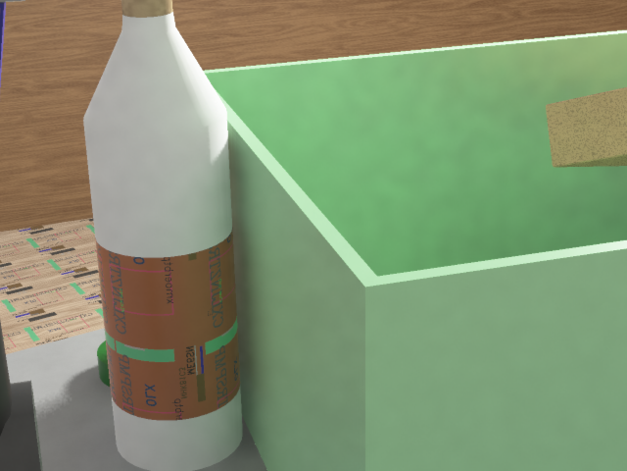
**distance camera the bottle near (165,247)
I need it in cm. Format: JSON**
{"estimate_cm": 66.9}

**Pixel (585,252) or pixel (401,161): which one is farther away from the camera? Format: JSON**
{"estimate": "pixel (401,161)"}

**How far is pixel (495,468) from where the picture was taken? I need it in cm. Format: JSON**
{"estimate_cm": 53.3}

**Give the depth of pixel (603,402) relative to the camera. I need it in cm. Format: JSON**
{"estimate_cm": 53.7}

**Where along the depth axis is pixel (223,457), counting from the camera? I need it in cm. Format: JSON**
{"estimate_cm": 74.3}

**Using depth, how far is pixel (223,457) from the bottle near (165,247)? I need it in cm. Format: JSON**
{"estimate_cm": 16.3}

